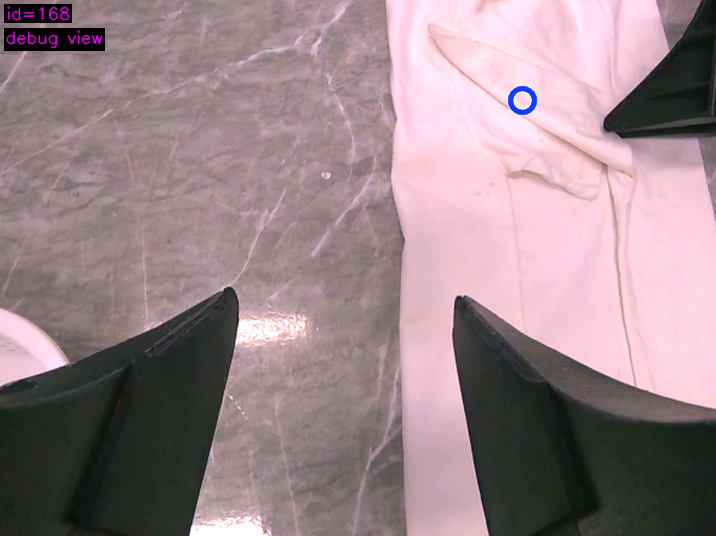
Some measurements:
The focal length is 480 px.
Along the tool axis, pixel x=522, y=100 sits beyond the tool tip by 0.271 metres.
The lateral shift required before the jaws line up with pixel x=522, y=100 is 0.137 metres right.
